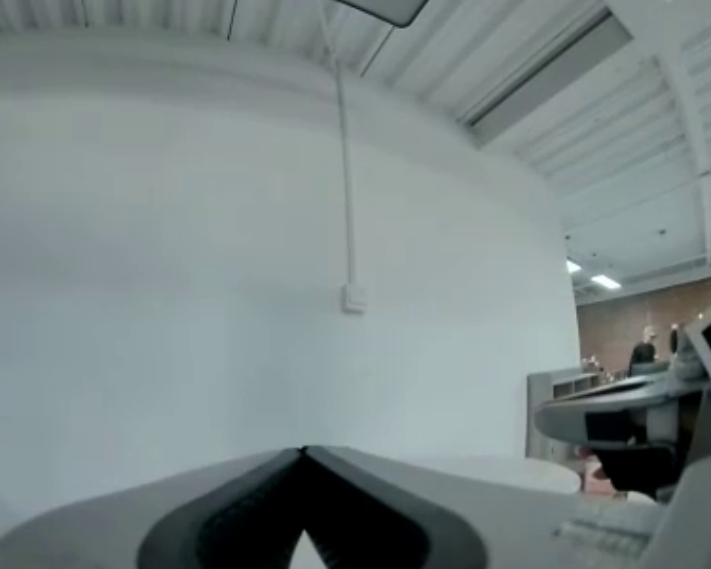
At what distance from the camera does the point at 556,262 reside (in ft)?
6.253

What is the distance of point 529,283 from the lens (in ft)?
5.340

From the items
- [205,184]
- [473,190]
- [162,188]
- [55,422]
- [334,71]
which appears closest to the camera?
[55,422]

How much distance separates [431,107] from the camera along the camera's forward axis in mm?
1602

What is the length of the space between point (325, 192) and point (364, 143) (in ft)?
1.221

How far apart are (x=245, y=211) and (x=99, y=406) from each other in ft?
2.423

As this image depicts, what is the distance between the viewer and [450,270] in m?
1.279

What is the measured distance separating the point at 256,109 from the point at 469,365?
1375mm

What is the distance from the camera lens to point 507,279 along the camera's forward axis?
150.3cm

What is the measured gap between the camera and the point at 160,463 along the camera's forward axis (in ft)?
1.873

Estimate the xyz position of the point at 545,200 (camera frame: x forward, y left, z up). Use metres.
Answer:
(2.074, -1.479, 0.648)

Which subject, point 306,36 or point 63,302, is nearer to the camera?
point 63,302

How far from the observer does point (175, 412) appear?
2.063 ft

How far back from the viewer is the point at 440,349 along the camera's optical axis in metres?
1.143

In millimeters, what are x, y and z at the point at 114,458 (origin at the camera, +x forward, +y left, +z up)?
(511, 620, -470)

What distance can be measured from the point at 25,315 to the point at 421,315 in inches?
52.56

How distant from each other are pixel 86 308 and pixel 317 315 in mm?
701

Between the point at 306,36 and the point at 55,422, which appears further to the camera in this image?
the point at 306,36

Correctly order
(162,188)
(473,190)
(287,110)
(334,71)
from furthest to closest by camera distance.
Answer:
(473,190) → (334,71) → (287,110) → (162,188)

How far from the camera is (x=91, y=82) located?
2.233 feet

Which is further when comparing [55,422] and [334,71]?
[334,71]

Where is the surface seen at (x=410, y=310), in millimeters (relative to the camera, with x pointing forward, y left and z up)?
(1108, -212, -97)

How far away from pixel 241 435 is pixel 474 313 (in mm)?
1084
